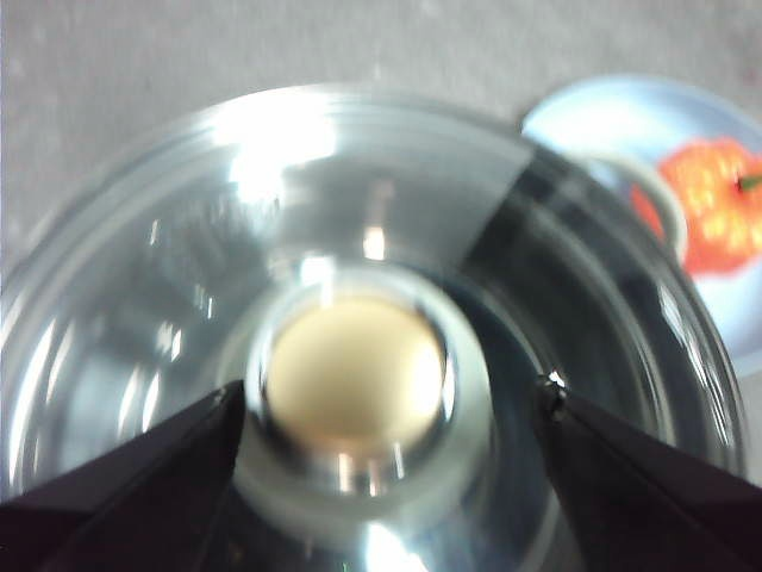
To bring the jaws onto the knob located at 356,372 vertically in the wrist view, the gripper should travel 0.6 inches up.
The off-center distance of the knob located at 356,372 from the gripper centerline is 0.3 inches left.
